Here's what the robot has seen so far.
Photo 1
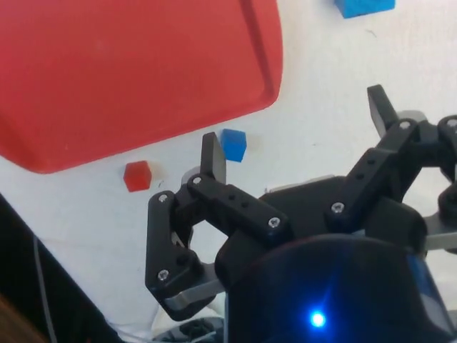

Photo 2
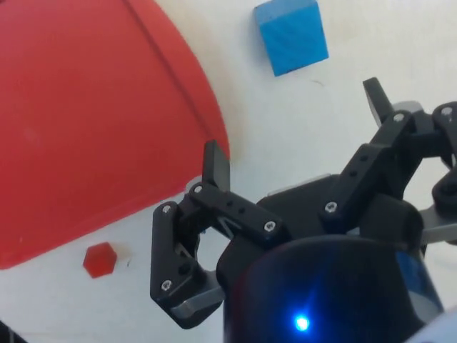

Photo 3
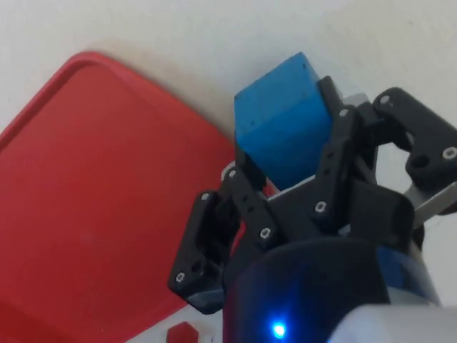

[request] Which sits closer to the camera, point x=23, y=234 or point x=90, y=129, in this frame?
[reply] Point x=90, y=129
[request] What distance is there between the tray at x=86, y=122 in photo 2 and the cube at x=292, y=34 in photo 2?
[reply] About 0.231 meters
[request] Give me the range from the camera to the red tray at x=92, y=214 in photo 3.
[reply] About 0.432 meters
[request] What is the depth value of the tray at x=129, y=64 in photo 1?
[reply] About 0.505 meters
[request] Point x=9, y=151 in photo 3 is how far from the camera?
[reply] About 0.389 meters
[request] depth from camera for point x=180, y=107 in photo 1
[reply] About 0.544 meters
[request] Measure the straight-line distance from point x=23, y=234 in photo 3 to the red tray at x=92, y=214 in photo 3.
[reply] About 0.081 meters
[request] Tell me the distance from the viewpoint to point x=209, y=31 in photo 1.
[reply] About 0.480 meters
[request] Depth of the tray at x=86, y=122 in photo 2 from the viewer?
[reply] About 0.455 meters
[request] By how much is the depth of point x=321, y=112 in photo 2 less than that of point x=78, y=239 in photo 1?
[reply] 0.251 meters
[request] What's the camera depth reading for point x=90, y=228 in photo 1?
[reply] About 0.698 meters
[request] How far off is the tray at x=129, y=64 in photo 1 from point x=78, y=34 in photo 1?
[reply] About 0.062 meters
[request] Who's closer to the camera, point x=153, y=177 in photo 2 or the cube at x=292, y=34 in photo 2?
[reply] The cube at x=292, y=34 in photo 2
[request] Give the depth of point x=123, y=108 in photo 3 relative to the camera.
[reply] About 0.360 meters
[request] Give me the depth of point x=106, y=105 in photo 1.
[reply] About 0.541 meters
